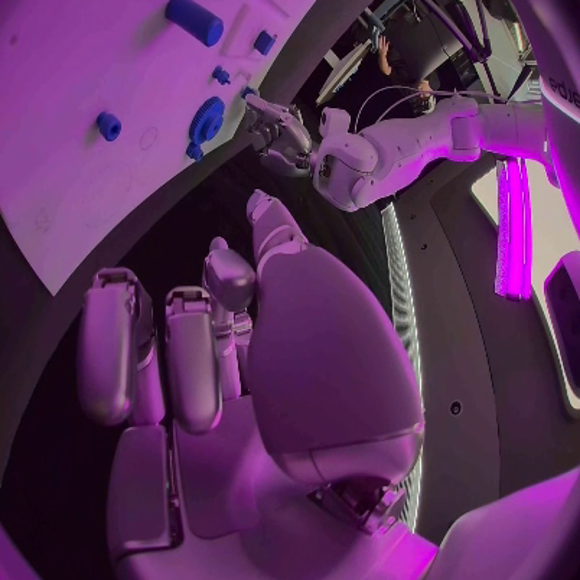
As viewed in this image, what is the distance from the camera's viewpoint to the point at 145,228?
26.5 cm

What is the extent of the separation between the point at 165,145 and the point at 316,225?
3.656 ft

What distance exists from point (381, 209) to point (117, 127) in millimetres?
3122

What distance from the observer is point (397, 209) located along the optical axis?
242.4 cm

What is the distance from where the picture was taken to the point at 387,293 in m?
1.75

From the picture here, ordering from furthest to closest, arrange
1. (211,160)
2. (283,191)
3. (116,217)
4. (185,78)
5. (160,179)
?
(283,191) → (211,160) → (160,179) → (116,217) → (185,78)

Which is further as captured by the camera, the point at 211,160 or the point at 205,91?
the point at 211,160

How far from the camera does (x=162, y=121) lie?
0.14 metres

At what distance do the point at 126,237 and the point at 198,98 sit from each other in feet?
0.63

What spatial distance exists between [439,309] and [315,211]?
1202 mm

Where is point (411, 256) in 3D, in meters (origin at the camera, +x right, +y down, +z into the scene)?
(1.304, -0.274, 1.840)

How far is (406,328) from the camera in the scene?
1.50 metres

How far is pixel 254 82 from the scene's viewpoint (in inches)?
9.94

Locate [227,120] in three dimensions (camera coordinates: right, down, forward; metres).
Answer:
(-0.105, -0.237, 0.274)

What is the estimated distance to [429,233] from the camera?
1.79m

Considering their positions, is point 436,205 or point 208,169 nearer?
point 208,169

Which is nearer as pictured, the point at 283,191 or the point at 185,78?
the point at 185,78

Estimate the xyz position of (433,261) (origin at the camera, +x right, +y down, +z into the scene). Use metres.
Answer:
(1.395, -0.201, 1.595)

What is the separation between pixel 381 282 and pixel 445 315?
63.3cm

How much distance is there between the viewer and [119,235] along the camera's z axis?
0.655 ft

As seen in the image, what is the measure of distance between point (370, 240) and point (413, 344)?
92.7 centimetres

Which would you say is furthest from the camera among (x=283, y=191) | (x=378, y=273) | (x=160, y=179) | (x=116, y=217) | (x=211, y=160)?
(x=378, y=273)

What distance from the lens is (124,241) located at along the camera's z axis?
22.3 cm
